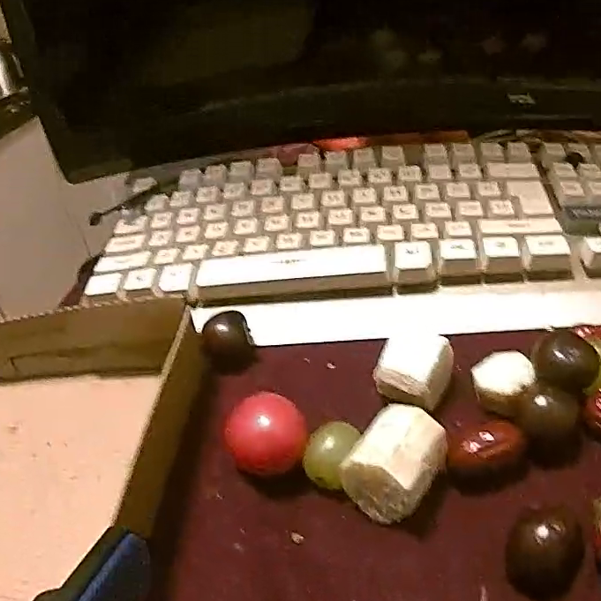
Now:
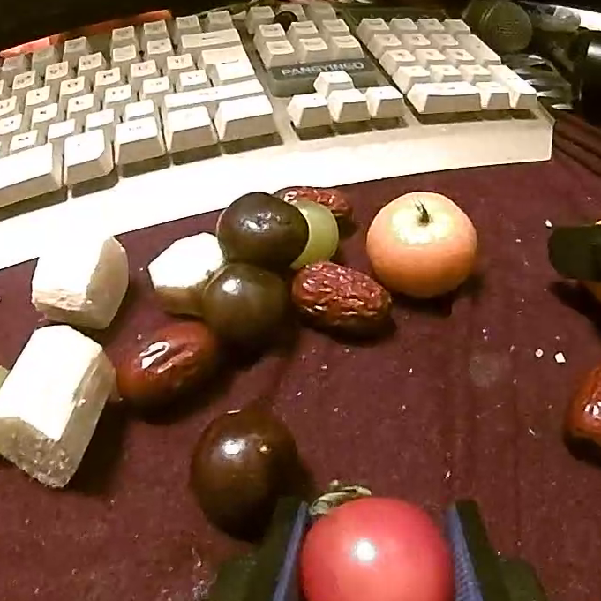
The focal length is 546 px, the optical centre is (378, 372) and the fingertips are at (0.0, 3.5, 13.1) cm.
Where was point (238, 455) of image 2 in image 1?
[545, 532]
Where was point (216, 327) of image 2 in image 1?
[525, 429]
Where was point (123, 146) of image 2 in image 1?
[447, 261]
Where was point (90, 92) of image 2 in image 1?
[412, 203]
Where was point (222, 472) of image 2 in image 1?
[533, 542]
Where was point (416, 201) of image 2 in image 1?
out of view
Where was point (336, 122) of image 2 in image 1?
out of view
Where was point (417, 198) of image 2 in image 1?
out of view
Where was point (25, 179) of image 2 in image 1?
[361, 272]
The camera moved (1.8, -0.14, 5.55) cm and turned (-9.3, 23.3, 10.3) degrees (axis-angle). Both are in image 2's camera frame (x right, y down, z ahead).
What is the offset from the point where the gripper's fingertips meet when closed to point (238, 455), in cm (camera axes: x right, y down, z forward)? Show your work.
Match in image 1: (545, 532)
Lens distortion: too large to triangulate
Estimated depth: about 11.3 cm
Right of the camera = (x - centre x) * depth / focal length = (238 - 378) * 11.3 / 546 = -2.9 cm
Down from the camera = (y - centre y) * depth / focal length = (455 - 372) * 11.3 / 546 = 1.7 cm
From the fingertips = (right, down, depth) - fingertips = (-2.9, 1.7, 11.3) - (0.0, 3.5, 13.1) = (-2.9, -1.8, -1.8) cm
Would closing now pinch that exact spot? no
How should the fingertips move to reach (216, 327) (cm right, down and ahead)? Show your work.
Match in image 1: (525, 429)
Lens distortion: too large to triangulate
Estimated depth: about 14.5 cm
Right of the camera: about -4.5 cm
Down from the camera: about -1.2 cm
From the fingertips = (right, down, depth) - fingertips = (-4.5, -1.2, 14.5) - (0.0, 3.5, 13.1) = (-4.5, -4.7, 1.4) cm
Would closing now pinch that exact spot? no
